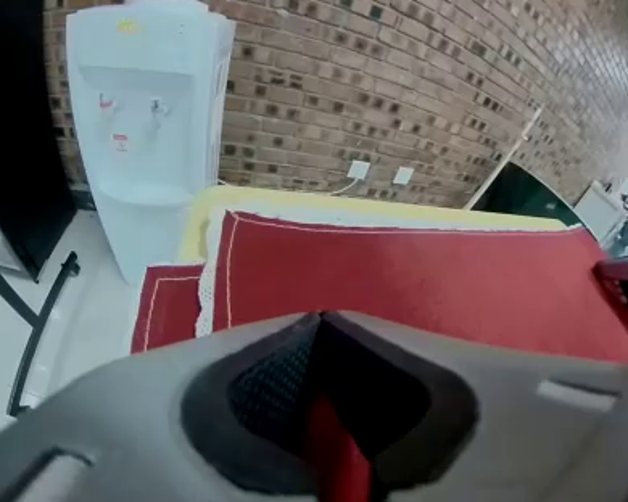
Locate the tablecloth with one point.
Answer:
[417,283]

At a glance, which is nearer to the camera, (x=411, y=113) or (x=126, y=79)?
(x=126, y=79)

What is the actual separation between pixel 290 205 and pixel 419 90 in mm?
933

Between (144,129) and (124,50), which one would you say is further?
(144,129)

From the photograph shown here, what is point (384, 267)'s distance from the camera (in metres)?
0.160

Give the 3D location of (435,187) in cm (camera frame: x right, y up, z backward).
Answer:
(67.0, 32.9, -121.5)

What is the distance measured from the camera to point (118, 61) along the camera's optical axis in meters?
0.271

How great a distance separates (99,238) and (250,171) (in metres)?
0.709

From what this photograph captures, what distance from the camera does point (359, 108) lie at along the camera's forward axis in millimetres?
797

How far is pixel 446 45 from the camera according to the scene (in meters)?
0.628

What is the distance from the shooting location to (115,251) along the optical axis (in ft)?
2.071

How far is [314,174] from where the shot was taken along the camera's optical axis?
1005 millimetres

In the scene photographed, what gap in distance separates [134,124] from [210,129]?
15.8 centimetres

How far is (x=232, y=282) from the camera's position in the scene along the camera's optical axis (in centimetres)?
13.5

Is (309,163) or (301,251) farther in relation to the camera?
(309,163)

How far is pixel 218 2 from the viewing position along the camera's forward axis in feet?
1.444

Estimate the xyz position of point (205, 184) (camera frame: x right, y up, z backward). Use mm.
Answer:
(-252, 146, -519)

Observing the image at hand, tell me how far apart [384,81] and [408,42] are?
6.58 inches
